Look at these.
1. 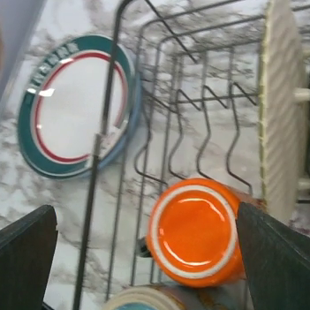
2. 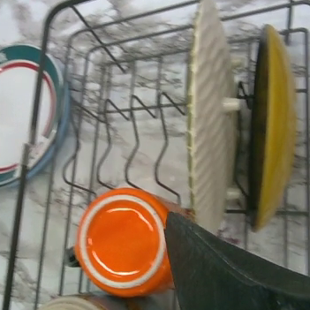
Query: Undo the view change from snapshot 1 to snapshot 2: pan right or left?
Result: Left
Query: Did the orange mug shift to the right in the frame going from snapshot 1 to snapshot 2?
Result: No
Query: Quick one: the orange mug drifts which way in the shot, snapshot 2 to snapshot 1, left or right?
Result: Right
